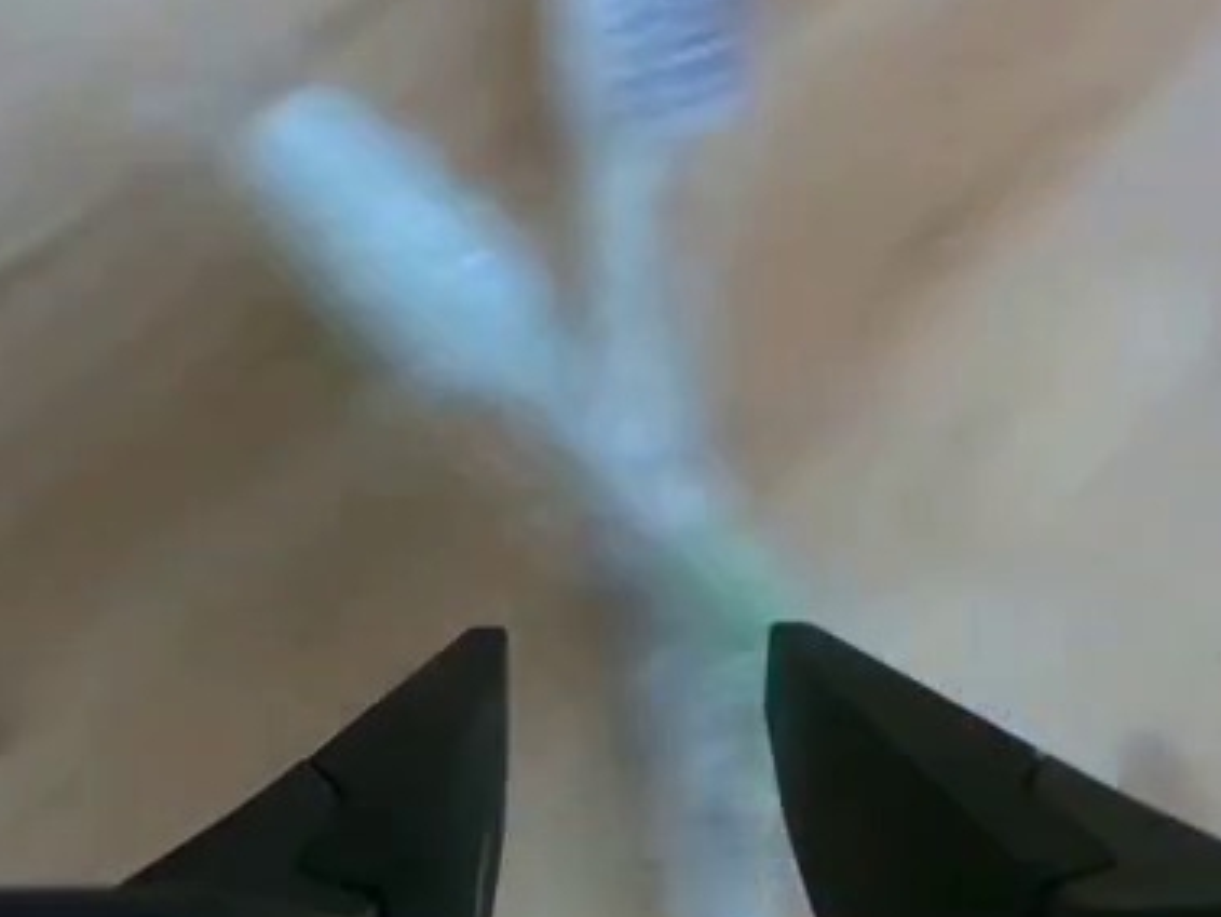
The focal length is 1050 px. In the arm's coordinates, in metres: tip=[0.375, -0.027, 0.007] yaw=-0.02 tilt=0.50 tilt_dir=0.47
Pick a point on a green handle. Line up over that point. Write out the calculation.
Green handle: pixel (730, 588)
Going straight down, the gripper lands at: (581, 614)
Gap right in the image ~ 0.022 m
Gap up in the image ~ 0.000 m
Image right, in the arm's axes = (cos(yaw), sin(yaw)) = (cos(-0.02), sin(-0.02)) = (1.000, -0.020)
Image up, in the arm's axes = (-sin(yaw), cos(yaw)) = (0.020, 1.000)
Move = gap right * image right + gap up * image up = 0.022 * (1.000, -0.020) + 0.000 * (0.020, 1.000) = (0.022, 0.000) m
New position = tip + move = (0.375, -0.027) + (0.022, 0.000) = (0.397, -0.027) m
Length of the move = sqrt(0.022**2 + 0.000**2) = 0.022 m
Lined up already (within 0.02 m)? 0.022 >= 0.02, so no
